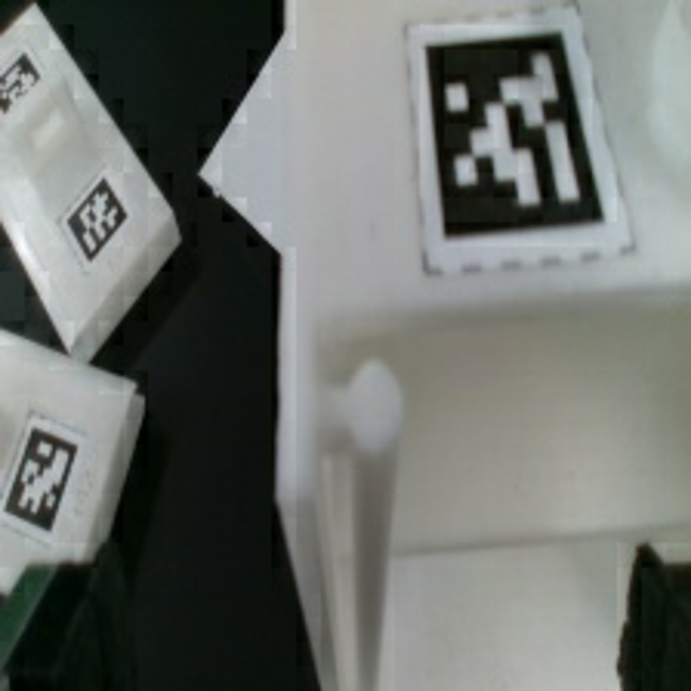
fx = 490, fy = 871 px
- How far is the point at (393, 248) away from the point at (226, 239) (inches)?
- About 7.2in, straight-line.
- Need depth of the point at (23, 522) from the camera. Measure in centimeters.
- About 18.0cm from the camera.
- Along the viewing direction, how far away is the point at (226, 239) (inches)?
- Close to 9.2in.
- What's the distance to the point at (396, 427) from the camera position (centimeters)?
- Roughly 5.6cm from the viewpoint.
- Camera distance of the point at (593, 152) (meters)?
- Roughly 0.066m.
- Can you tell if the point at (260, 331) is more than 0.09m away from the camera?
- yes
